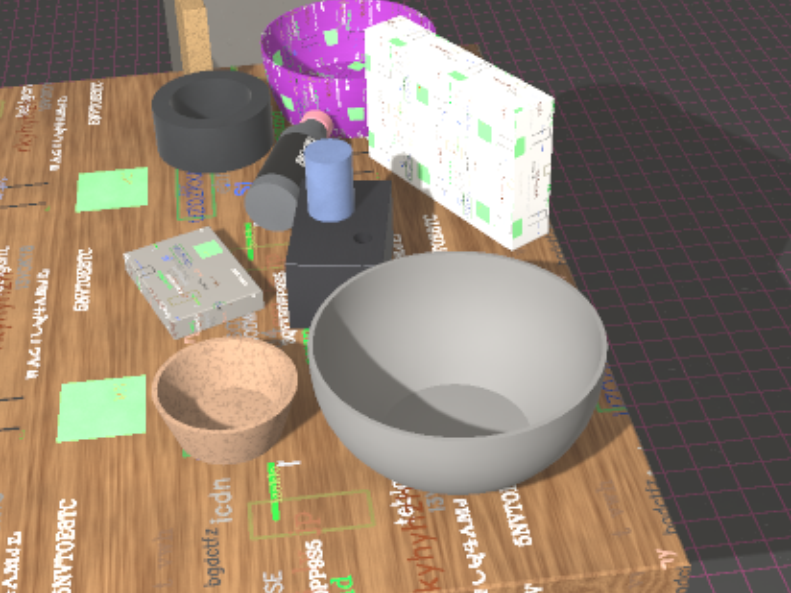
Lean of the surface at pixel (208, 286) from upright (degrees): 90
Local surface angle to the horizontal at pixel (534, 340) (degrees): 60
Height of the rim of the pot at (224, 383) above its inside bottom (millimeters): 36
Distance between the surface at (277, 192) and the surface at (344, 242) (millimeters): 124
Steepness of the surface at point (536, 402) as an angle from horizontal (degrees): 40
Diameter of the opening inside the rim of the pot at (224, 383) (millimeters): 95
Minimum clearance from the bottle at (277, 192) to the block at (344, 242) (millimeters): 11
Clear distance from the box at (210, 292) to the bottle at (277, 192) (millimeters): 36
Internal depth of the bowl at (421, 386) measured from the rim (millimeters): 87
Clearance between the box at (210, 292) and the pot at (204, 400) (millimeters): 64
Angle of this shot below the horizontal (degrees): 38
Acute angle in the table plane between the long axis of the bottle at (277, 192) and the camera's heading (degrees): 14
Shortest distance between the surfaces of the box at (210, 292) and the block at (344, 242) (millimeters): 24
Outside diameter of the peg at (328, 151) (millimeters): 37
